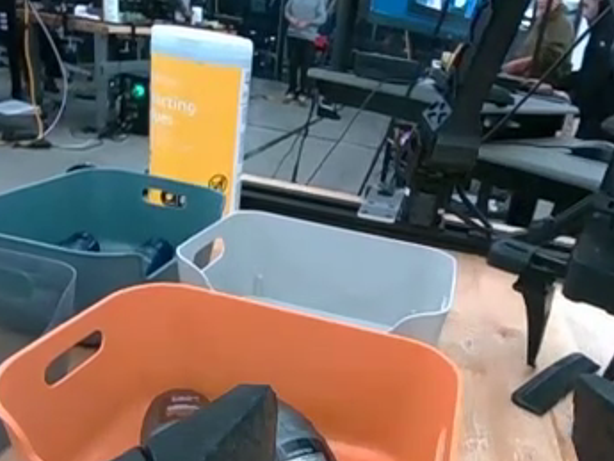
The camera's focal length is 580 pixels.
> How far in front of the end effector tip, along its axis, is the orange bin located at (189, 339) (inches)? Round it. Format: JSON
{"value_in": 9}
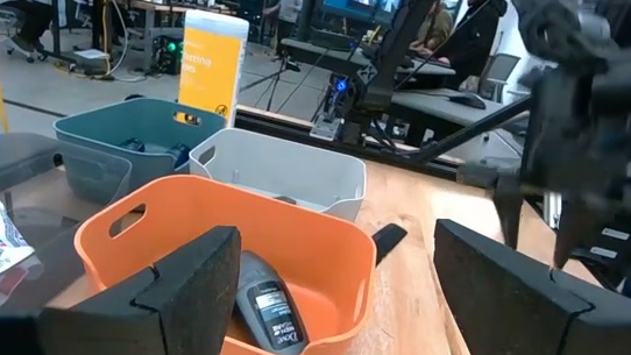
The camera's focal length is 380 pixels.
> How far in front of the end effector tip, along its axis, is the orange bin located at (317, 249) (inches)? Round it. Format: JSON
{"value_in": 8}
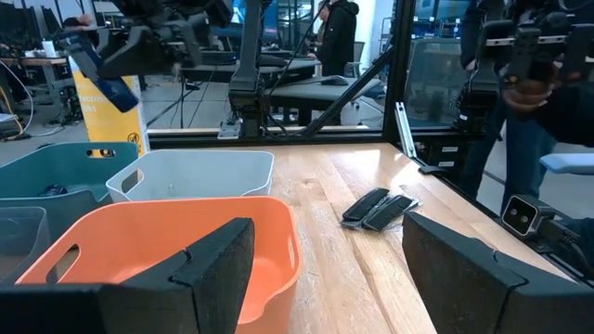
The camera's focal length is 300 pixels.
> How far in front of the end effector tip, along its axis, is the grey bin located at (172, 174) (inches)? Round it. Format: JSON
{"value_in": 14}
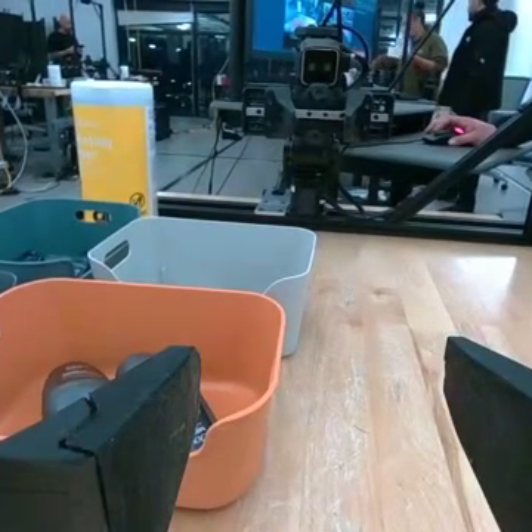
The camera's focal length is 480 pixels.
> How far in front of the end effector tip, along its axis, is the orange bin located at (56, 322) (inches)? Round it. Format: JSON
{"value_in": 9}
